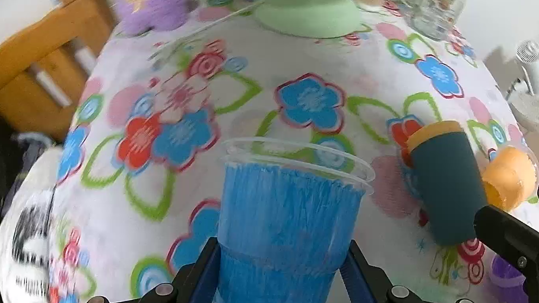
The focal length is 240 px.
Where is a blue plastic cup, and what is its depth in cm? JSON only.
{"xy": [287, 213], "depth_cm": 8.6}
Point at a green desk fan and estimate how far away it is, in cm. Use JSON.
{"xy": [304, 13], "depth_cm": 28.7}
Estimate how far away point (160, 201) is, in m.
0.207
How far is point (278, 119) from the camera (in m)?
0.240
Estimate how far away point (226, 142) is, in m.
0.229
